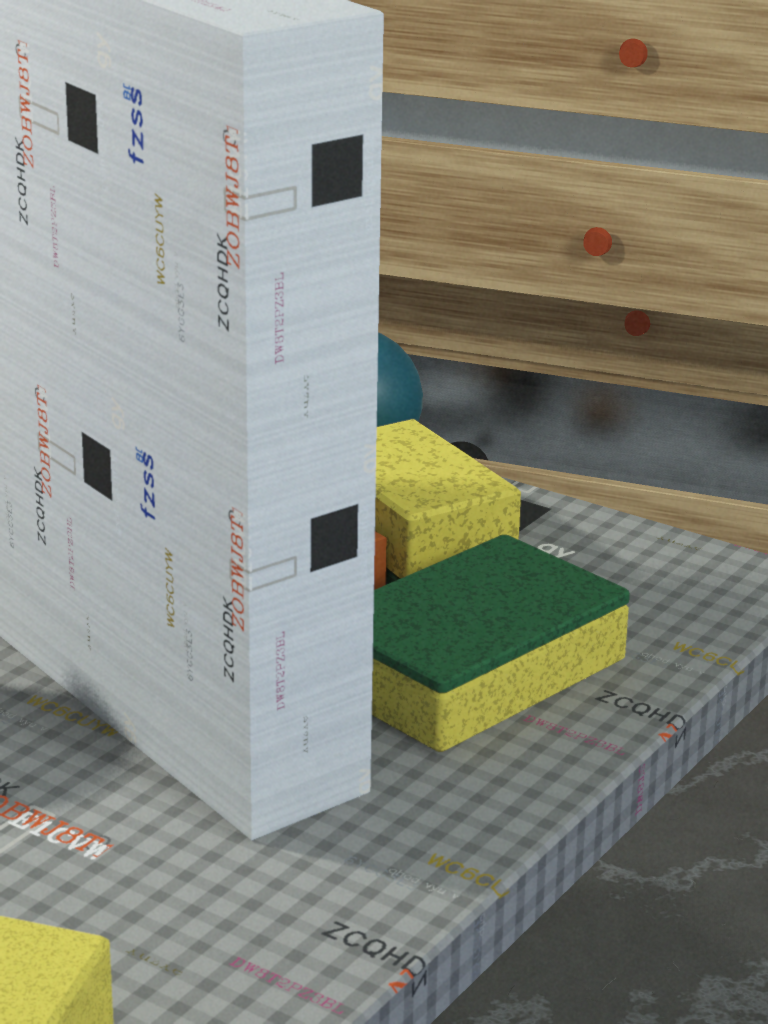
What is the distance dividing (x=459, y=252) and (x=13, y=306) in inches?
54.38

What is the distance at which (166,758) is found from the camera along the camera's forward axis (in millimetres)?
800

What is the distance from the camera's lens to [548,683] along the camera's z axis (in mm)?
849

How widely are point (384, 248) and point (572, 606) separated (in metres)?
1.36

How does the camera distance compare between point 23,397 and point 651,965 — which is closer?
point 23,397

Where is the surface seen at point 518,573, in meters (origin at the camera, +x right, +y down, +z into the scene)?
(0.054, 0.025, 0.881)

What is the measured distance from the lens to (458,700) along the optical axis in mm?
812

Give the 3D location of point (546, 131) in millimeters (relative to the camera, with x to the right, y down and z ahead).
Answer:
(179, -420, 2417)

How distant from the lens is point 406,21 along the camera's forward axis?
2185 mm

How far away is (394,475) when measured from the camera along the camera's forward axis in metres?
0.95

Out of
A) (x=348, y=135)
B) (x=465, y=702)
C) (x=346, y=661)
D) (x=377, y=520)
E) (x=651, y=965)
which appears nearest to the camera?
(x=348, y=135)

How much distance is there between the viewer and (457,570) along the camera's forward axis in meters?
0.88

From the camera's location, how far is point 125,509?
77.5cm

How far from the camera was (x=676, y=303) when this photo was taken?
2.10 meters

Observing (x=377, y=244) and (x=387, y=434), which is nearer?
(x=377, y=244)

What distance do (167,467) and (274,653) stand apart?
0.239 ft

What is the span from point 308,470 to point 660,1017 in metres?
1.07
